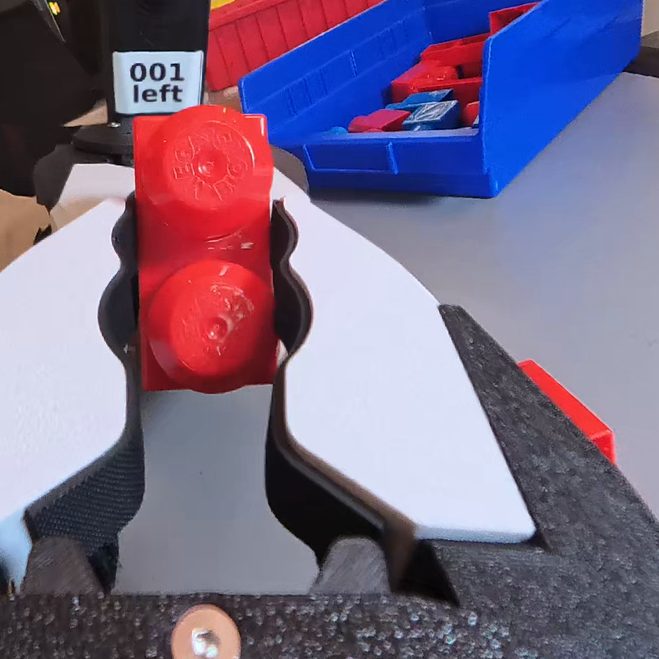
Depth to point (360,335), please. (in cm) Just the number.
9.2
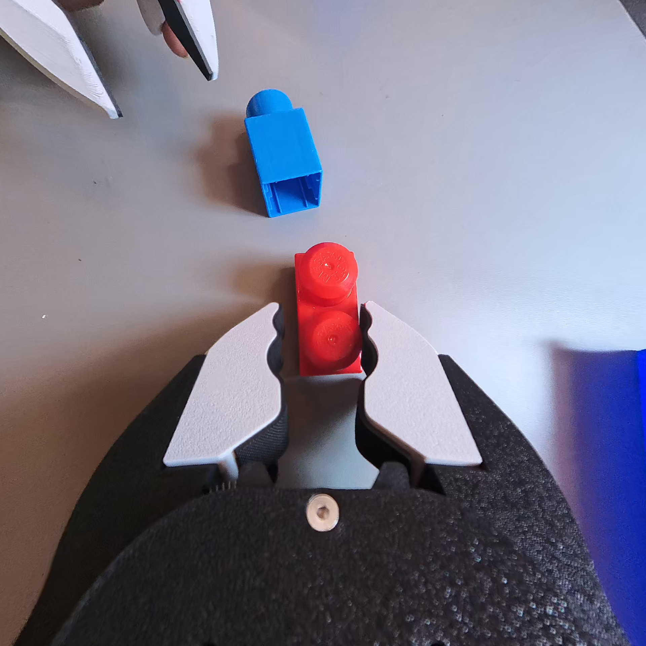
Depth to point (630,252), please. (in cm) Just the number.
17.4
